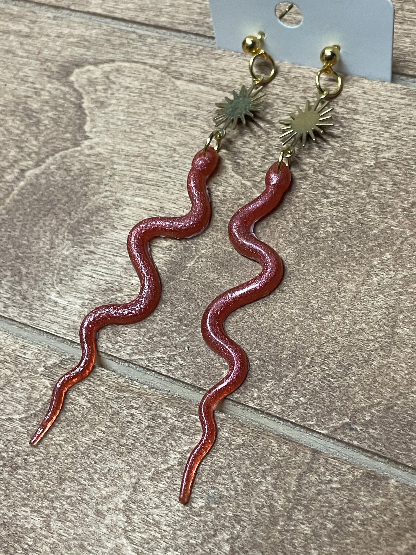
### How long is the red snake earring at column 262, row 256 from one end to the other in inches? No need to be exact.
4 in

